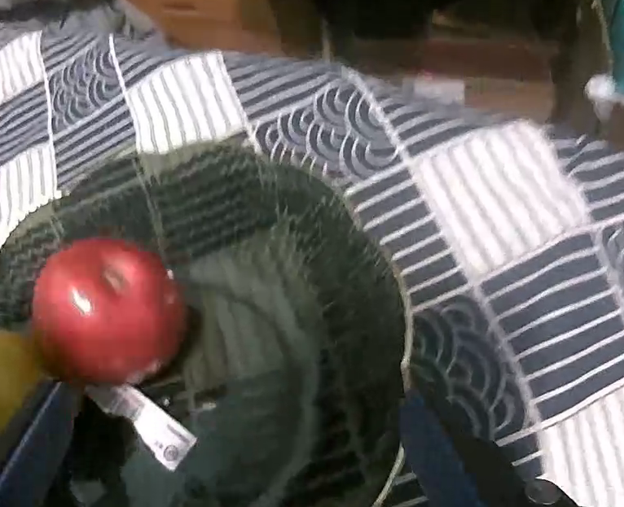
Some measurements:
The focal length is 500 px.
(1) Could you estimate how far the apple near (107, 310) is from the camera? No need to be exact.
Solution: Its depth is about 20 centimetres.
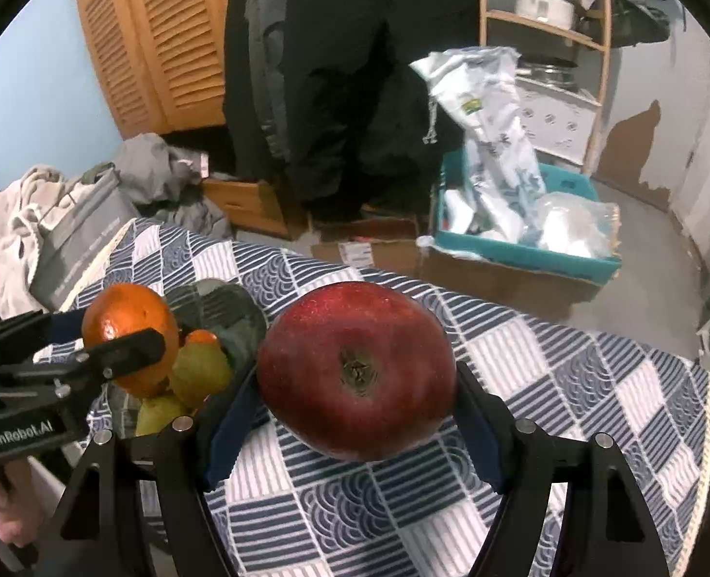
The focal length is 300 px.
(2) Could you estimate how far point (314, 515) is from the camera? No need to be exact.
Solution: Its depth is about 21 centimetres.
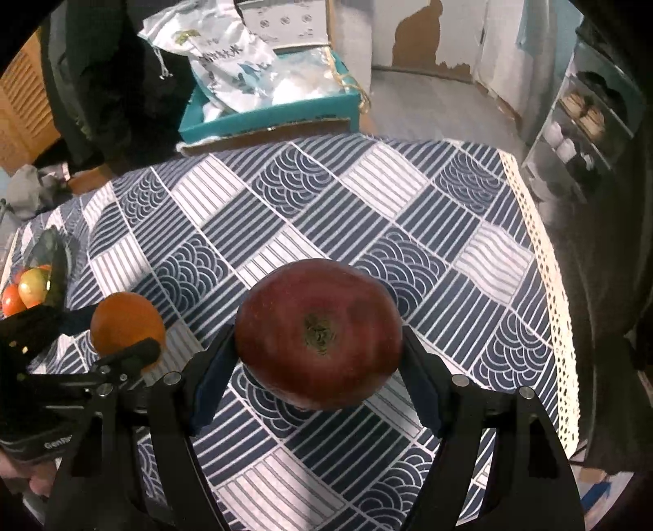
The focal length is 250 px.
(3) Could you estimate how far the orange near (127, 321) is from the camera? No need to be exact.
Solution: Its depth is about 13 centimetres.
